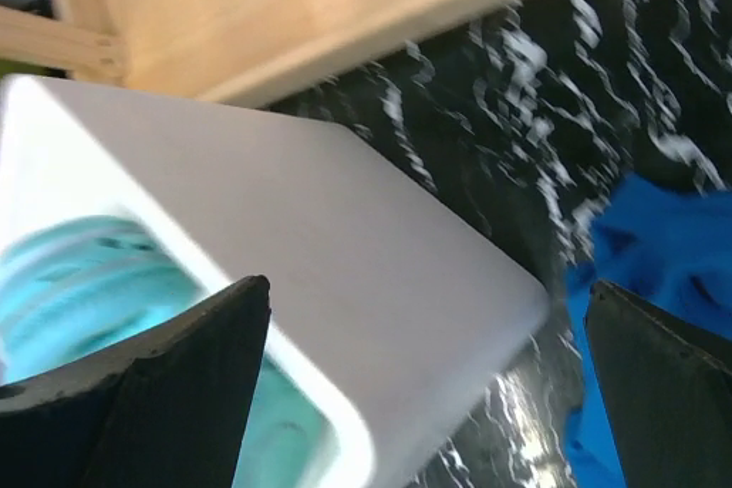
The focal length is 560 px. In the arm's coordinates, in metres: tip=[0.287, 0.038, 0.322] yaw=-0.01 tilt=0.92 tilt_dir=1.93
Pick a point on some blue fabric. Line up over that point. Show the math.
Blue fabric: at (694, 253)
Where the gripper would land: (594, 235)
Error right in the picture ~ 0.066 m
Error up in the picture ~ -0.008 m
Picture right, in the arm's axes = (cos(yaw), sin(yaw)) = (cos(-0.01), sin(-0.01)) = (1.000, -0.010)
Picture up, in the arm's axes = (-sin(yaw), cos(yaw)) = (0.010, 1.000)
Move = error right * picture right + error up * picture up = 0.066 * (1.000, -0.010) + (-0.008) * (0.010, 1.000) = (0.066, -0.009) m
Goal = tip + move = (0.287, 0.038) + (0.066, -0.009) = (0.353, 0.029) m
Length of the move = sqrt(0.066**2 + (-0.009)**2) = 0.067 m
Lined up already (within 0.02 m)? 0.067 >= 0.02, so no
